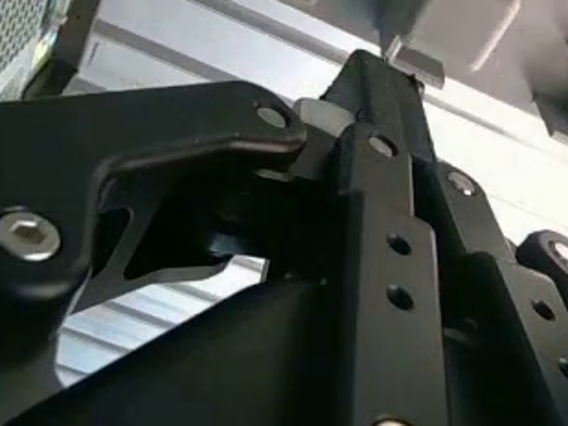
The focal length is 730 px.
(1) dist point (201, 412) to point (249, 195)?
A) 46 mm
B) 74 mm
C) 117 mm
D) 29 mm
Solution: A) 46 mm
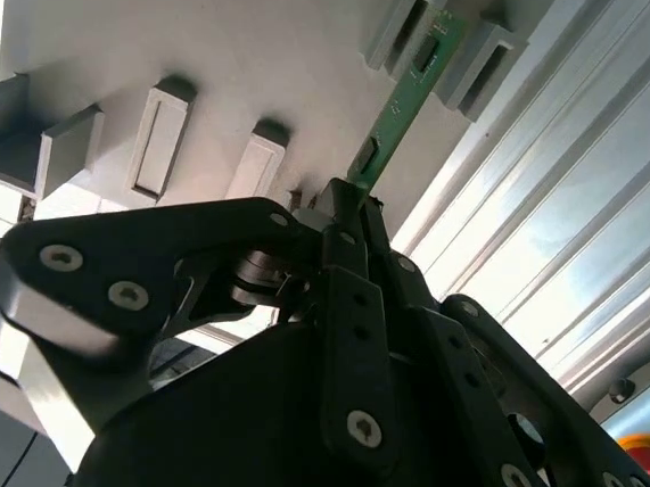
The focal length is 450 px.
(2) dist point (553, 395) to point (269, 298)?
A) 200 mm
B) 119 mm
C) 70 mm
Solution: C) 70 mm
